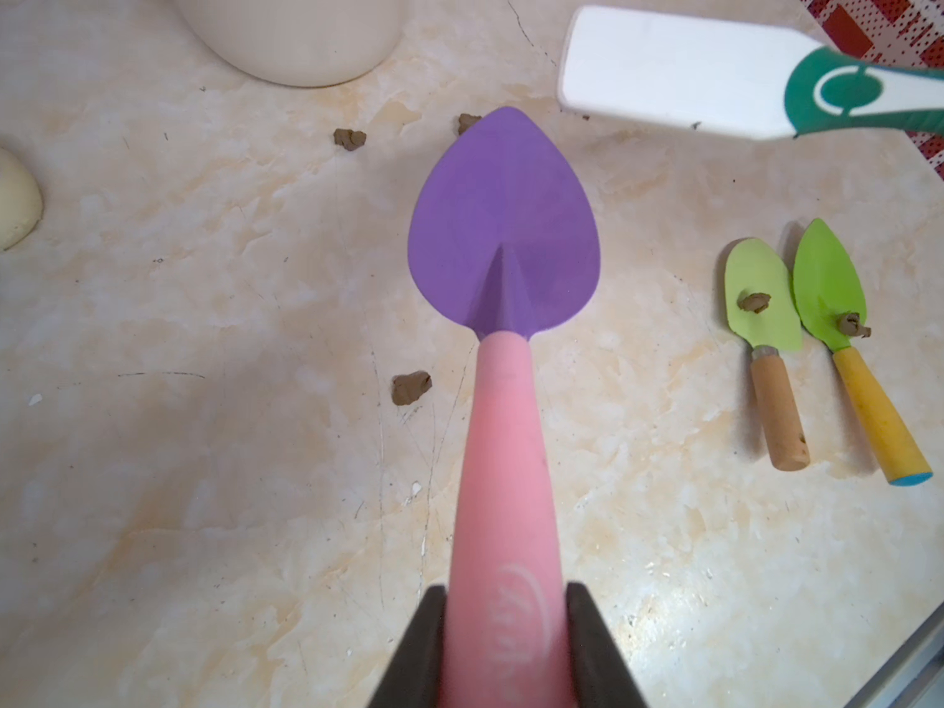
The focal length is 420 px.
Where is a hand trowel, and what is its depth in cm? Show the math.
Pixel: (759, 309)
Endpoints: (744, 240), (799, 469)
Size in pixels = sqrt((799 - 744)**2 + (469 - 240)**2) = 236 px
Actual size ~ 18.6 cm
Distance from the camera = focal length * actual size / size in pixels = 420 * 18.6 / 236 = 33.1 cm
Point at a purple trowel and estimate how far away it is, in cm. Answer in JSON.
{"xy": [502, 231], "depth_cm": 15.1}
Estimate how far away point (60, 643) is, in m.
0.21
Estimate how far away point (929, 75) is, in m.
0.13
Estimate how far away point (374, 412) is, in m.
0.27
